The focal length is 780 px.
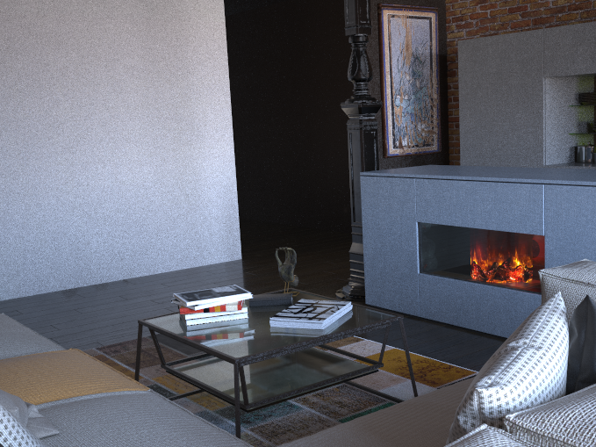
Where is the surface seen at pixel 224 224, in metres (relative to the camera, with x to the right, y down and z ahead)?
(-0.62, 0.01, 6.69)

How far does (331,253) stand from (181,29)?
224 cm

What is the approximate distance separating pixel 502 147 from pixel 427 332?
119 inches

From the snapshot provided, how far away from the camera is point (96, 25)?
5936 mm

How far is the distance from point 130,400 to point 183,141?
4296 millimetres

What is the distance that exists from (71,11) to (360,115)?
2365 mm

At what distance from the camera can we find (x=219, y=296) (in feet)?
10.2

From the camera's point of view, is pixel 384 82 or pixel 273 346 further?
pixel 384 82

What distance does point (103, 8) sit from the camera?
5.95 m

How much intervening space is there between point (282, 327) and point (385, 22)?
518cm

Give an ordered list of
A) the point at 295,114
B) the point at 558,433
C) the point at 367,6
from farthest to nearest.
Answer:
the point at 295,114 > the point at 367,6 > the point at 558,433

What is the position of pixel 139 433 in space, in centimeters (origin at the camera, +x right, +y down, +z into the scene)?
(-40, 53, 198)

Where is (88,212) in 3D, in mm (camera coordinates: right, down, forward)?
(-1581, -77, 5998)

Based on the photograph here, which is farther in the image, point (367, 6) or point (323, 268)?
point (323, 268)

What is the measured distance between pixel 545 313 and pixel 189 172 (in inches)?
198

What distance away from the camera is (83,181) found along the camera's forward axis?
19.6 ft

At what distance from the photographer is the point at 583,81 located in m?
6.60

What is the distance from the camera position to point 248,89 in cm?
918

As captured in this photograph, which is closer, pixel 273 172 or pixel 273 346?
pixel 273 346

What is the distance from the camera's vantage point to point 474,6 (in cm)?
770

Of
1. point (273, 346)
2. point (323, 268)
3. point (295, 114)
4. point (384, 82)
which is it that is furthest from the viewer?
point (295, 114)

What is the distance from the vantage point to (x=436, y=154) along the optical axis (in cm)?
810

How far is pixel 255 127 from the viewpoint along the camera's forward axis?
9162mm
